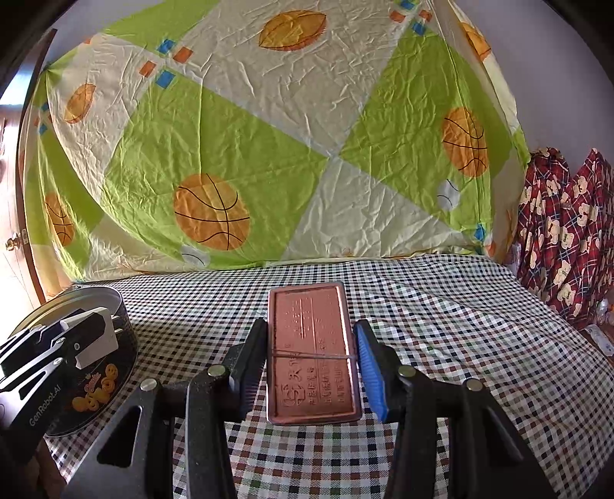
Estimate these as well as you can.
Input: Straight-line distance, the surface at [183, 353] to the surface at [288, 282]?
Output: 21.9 centimetres
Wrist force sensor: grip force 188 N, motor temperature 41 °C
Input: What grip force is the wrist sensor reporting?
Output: 188 N
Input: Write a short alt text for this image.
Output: Black gripper holding a flat copper-coloured rectangular object over a checked cloth.
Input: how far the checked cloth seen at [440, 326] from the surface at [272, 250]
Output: 33.3 centimetres
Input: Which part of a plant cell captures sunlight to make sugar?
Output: The chloroplast
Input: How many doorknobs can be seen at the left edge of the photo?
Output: There is one doorknob.
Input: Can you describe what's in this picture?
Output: A black robot gripper holds a flat reddish-brown rectangular object above a checked cloth, with a green and cream sports-patterned fabric hanging behind and a round dark container on the left.
